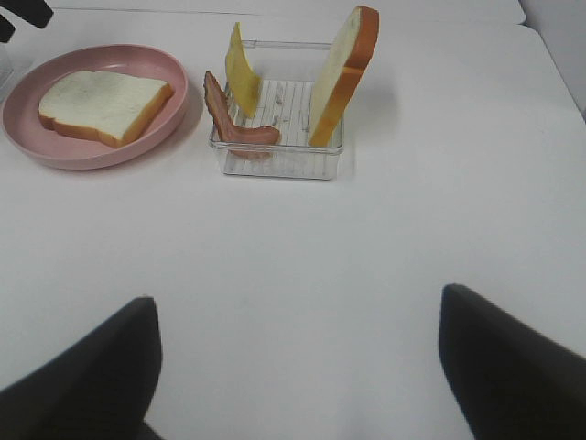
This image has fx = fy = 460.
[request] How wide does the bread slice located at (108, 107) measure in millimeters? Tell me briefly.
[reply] Looks like 127 millimetres.
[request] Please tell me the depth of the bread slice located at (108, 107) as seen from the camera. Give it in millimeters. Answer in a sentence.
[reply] It's roughly 516 millimetres from the lens.
